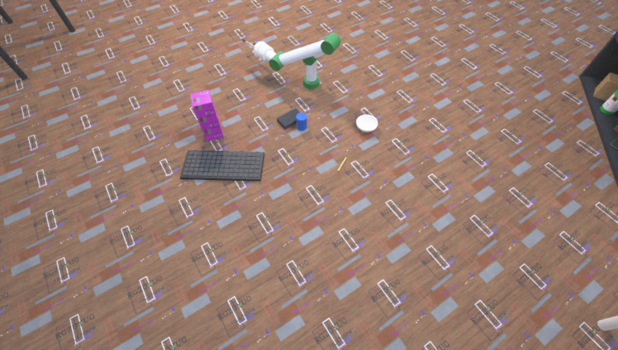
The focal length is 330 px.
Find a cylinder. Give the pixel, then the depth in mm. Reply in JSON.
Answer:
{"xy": [301, 122], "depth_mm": 1326}

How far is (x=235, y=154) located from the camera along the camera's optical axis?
4.216 feet

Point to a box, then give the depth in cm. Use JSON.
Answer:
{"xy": [206, 115], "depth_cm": 122.8}

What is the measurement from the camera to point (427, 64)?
5.256 ft

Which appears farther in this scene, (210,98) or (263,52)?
(263,52)

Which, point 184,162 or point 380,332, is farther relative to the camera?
point 184,162

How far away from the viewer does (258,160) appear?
1271mm

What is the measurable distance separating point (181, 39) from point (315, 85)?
2.579 ft

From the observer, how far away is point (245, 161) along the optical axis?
1.266 m

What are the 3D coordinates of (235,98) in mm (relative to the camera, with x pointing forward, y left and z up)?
(1479, 327, 343)

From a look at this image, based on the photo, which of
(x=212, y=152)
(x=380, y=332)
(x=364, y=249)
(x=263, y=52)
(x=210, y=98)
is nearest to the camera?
(x=380, y=332)

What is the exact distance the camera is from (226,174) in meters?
1.233

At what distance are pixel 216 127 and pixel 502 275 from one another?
3.668 feet

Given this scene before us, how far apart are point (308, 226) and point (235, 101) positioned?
26.84 inches

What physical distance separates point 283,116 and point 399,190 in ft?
1.842

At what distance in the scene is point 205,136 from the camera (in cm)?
131.3

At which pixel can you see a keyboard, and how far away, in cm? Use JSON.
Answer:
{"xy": [223, 165], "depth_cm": 125.5}

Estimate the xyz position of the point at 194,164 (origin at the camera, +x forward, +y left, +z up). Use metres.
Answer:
(1.260, 0.434, 0.040)

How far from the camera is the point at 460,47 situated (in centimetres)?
167.3

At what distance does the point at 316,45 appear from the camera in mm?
1306
